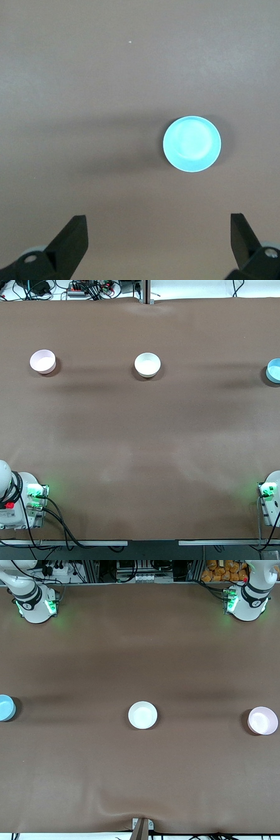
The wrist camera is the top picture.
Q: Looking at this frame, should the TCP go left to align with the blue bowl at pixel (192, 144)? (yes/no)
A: no
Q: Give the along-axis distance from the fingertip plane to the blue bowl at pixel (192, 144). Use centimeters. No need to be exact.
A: ~39 cm
